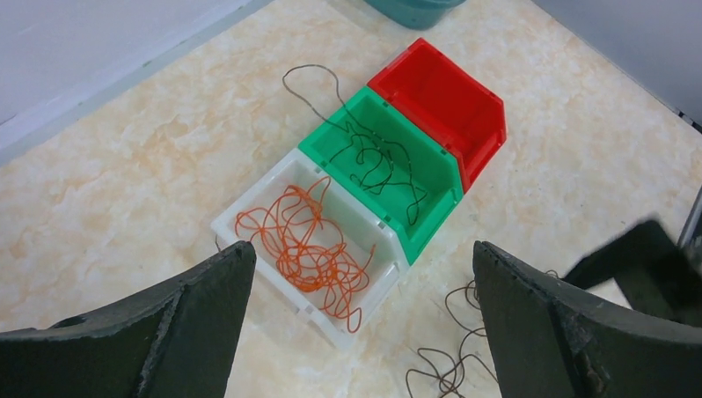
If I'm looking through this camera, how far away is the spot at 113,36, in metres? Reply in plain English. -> Approximately 0.465 m.
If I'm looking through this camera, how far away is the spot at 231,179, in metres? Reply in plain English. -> Approximately 0.466 m.
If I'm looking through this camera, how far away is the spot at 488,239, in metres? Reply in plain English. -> Approximately 0.500 m.
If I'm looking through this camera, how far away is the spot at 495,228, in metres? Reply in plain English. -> Approximately 0.508 m.
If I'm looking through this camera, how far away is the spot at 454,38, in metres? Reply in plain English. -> Approximately 0.627 m.
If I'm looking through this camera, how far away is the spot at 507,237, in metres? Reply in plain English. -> Approximately 0.507 m.
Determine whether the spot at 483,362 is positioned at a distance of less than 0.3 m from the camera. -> no
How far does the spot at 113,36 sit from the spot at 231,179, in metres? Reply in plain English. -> They're about 0.223 m apart.
